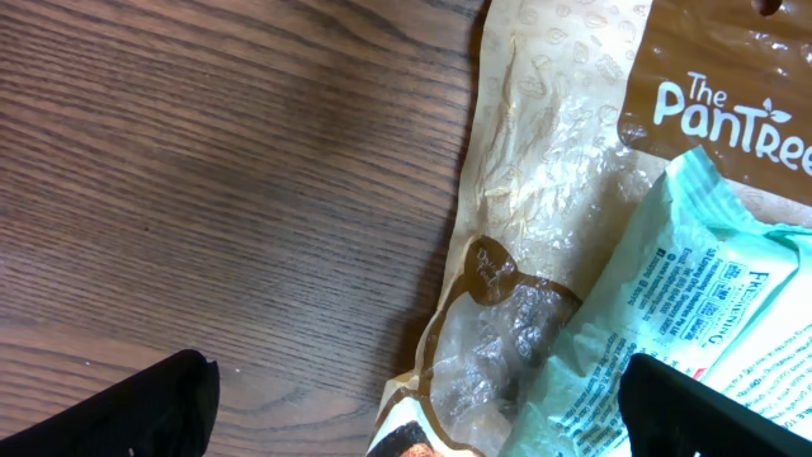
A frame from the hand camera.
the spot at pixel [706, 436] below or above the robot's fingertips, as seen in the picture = below
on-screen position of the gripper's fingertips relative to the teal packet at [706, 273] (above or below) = below
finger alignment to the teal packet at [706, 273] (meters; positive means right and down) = [0.068, -0.023]
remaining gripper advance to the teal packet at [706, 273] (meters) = 0.007
